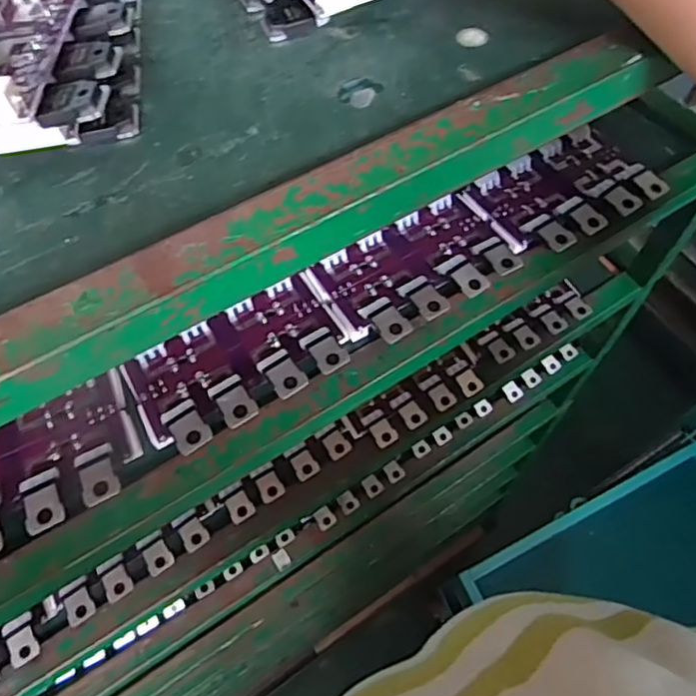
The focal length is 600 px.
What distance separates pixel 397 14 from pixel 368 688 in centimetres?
33.3

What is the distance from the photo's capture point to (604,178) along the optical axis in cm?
34.6

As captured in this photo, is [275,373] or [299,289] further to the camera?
[299,289]

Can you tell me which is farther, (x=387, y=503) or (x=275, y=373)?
(x=387, y=503)

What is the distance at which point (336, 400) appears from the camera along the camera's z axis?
0.986 ft

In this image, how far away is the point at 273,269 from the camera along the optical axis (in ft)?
0.596

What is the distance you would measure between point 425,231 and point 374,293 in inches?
2.10

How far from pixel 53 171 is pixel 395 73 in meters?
0.127

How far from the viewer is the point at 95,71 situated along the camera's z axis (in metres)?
0.192

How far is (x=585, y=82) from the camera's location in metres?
0.197

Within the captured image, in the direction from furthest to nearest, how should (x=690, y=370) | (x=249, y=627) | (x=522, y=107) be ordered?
(x=690, y=370) → (x=249, y=627) → (x=522, y=107)

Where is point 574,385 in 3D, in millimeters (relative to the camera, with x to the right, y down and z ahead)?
(268, 42, 705)

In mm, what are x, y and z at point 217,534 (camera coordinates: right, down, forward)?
(-84, 118, 403)

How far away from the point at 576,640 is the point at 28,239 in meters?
0.284

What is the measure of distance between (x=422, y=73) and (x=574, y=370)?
46.2cm

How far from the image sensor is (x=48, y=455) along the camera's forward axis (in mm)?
290

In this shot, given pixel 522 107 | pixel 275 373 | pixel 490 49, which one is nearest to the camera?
pixel 522 107

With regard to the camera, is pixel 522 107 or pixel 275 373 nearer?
pixel 522 107

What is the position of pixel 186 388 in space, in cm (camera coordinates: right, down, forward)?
(-7.9, 1.9, 30.1)

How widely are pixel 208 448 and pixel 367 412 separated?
170 mm

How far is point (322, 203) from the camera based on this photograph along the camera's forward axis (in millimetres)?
180

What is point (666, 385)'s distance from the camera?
1572 mm

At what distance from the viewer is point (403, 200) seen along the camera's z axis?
0.188m
